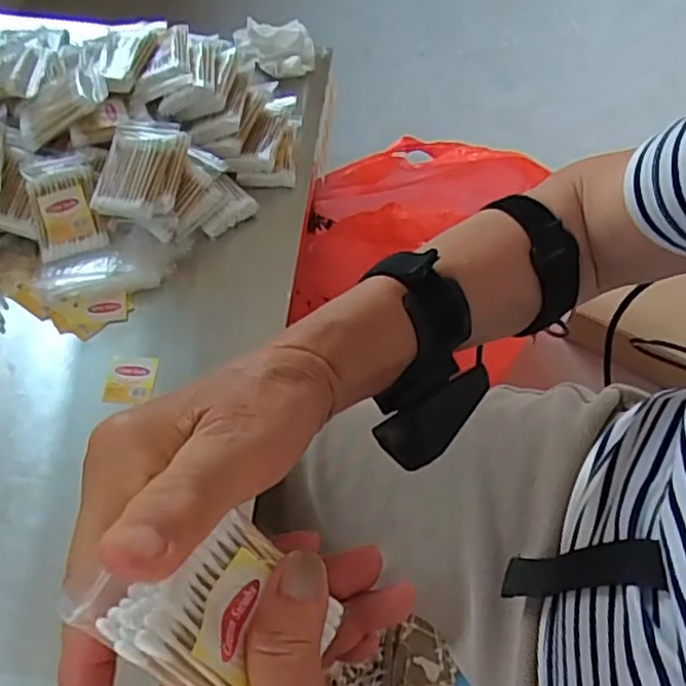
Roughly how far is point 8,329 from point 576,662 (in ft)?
1.65

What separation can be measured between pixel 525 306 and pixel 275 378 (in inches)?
6.35

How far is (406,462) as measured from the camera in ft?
1.07

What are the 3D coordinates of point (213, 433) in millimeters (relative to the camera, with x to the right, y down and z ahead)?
(-43, 30, 221)

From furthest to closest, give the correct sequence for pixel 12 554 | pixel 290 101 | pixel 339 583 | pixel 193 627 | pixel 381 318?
pixel 290 101
pixel 12 554
pixel 381 318
pixel 339 583
pixel 193 627

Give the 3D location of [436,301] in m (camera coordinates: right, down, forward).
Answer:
(0.043, -0.019, 0.310)

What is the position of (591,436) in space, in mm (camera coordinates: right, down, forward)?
(166, 63, 450)

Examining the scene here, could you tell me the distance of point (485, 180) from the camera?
94.8 centimetres

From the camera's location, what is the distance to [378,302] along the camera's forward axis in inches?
11.71

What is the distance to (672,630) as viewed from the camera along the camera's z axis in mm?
301

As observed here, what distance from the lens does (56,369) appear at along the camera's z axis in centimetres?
56.3

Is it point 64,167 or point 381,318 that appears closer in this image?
point 381,318

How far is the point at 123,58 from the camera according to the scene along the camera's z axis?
62.7 centimetres

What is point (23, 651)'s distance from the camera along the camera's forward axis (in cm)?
45.9

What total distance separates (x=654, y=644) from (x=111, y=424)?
25.4 cm

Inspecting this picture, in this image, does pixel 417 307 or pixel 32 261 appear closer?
pixel 417 307

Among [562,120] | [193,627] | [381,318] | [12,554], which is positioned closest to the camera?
[193,627]

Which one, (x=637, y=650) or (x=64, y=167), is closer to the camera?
(x=637, y=650)

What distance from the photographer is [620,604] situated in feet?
1.04

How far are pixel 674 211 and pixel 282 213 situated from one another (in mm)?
426

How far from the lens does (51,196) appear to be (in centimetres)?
58.2

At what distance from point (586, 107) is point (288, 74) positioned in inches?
40.66

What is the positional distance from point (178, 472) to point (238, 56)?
0.56m
